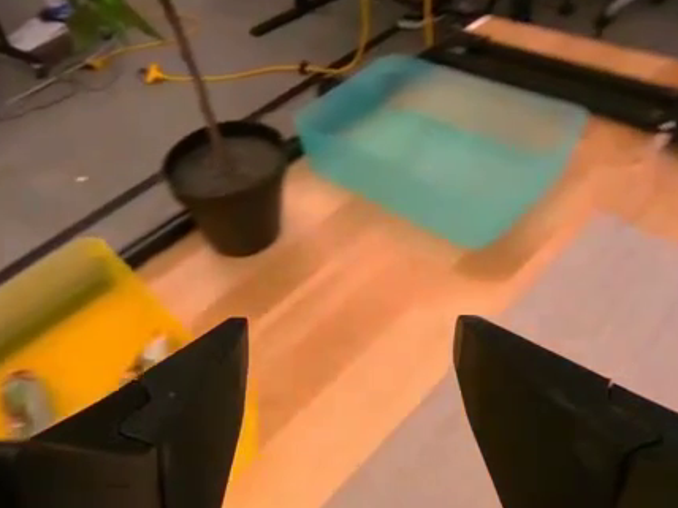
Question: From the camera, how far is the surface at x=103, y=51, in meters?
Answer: 2.945m.

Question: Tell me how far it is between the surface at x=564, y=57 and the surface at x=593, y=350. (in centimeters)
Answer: 49.7cm.

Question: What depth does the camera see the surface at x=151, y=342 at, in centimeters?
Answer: 45.5cm.

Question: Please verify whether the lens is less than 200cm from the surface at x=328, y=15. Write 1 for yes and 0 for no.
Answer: 0

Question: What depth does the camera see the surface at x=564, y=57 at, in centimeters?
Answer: 76.0cm.

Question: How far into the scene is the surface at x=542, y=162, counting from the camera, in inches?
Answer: 23.7in.

